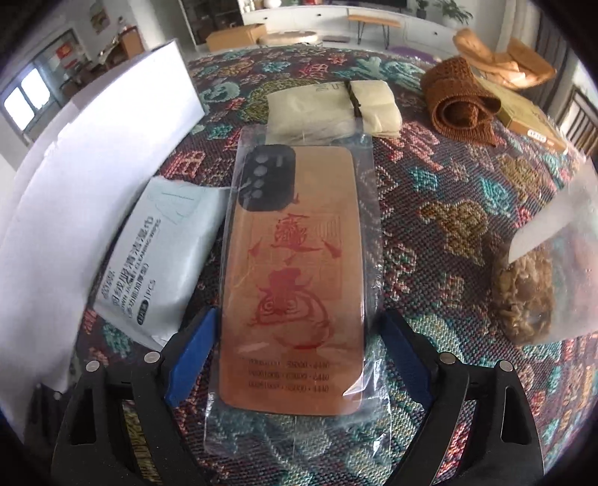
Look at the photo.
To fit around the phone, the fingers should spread 0.07 metres.
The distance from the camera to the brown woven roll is 0.14 metres.
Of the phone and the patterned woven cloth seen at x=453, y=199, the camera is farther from the patterned woven cloth.
